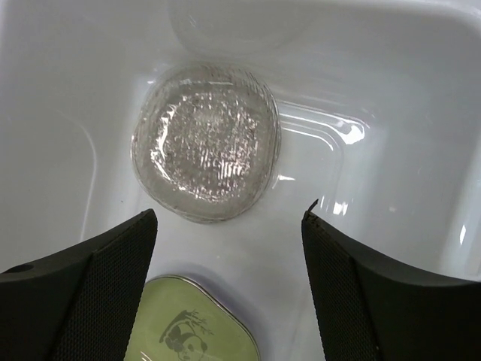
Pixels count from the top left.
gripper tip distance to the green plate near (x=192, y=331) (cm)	21
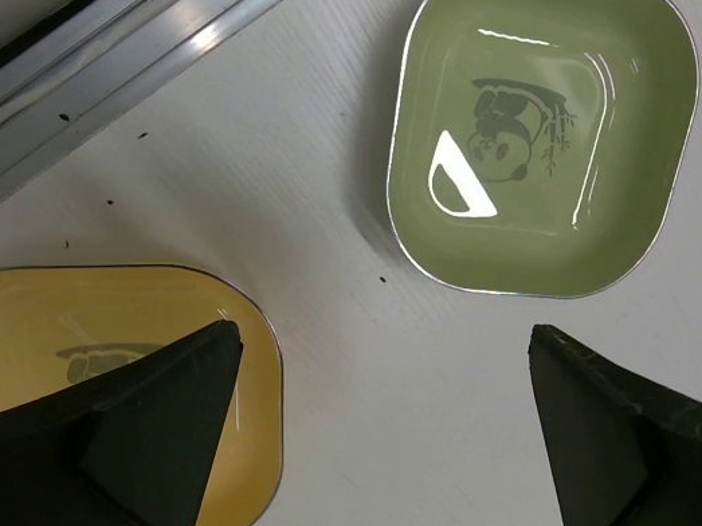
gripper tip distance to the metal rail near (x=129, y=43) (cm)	19
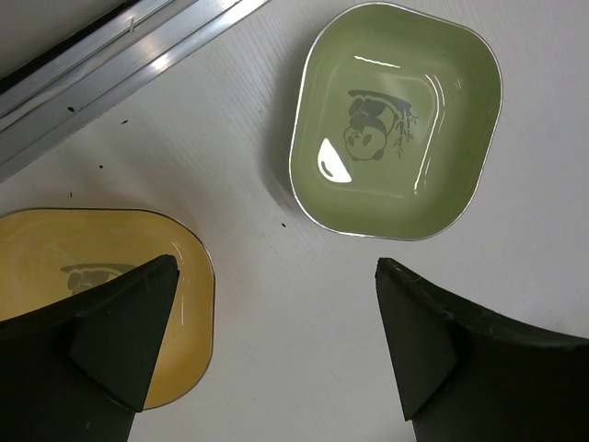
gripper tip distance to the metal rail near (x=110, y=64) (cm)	19
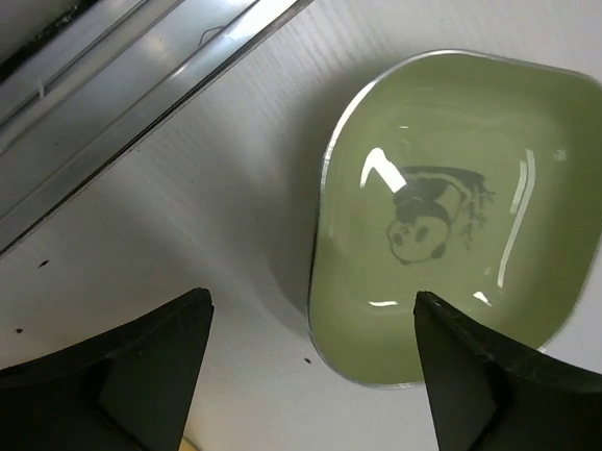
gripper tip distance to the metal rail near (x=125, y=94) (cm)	11
